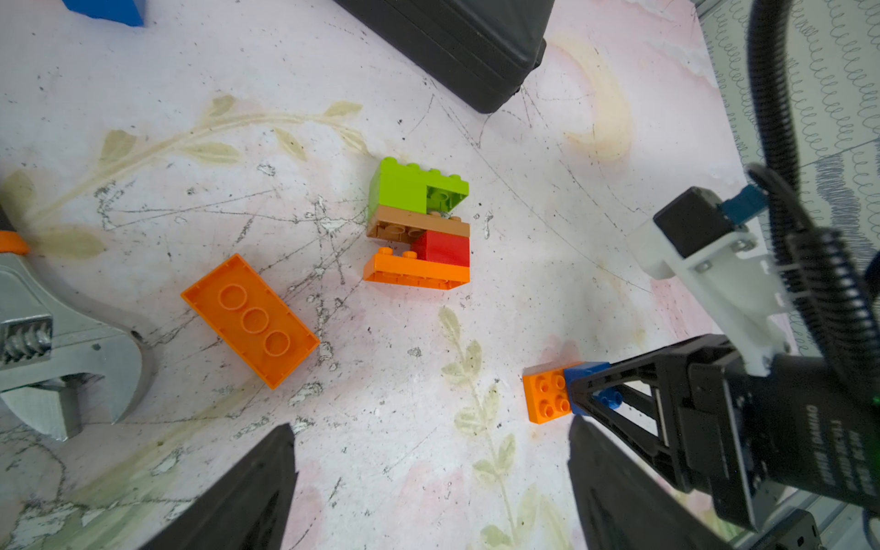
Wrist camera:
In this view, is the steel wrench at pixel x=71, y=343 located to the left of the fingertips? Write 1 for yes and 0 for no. 1
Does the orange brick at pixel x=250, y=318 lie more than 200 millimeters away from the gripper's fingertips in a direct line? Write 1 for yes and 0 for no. 0
